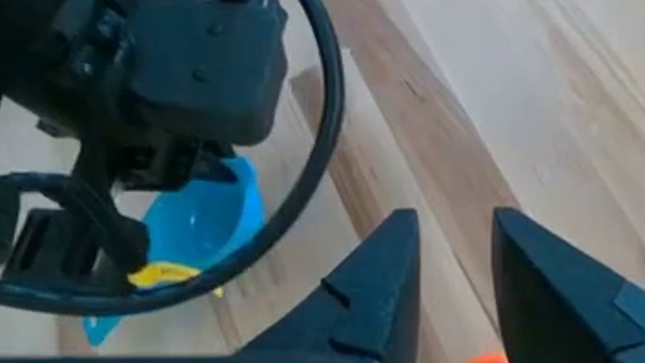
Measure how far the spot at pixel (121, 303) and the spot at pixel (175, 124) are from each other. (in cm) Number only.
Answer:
6.9
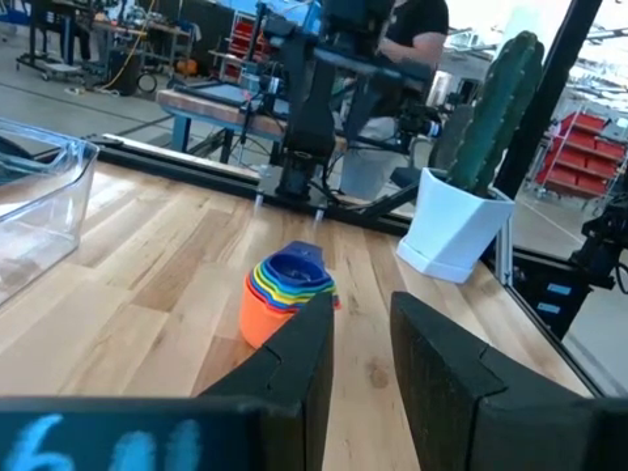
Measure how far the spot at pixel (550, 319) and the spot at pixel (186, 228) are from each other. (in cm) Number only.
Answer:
71.3
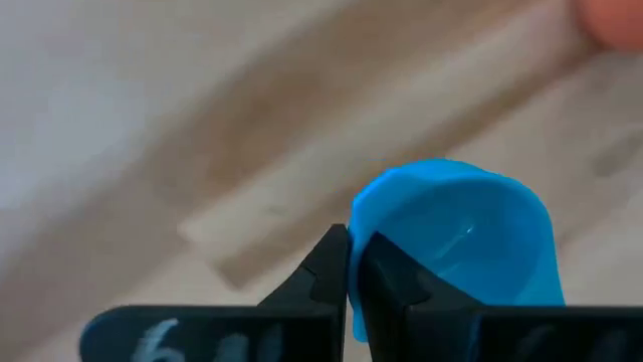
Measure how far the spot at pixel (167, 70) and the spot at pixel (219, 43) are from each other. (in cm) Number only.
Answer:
2.3
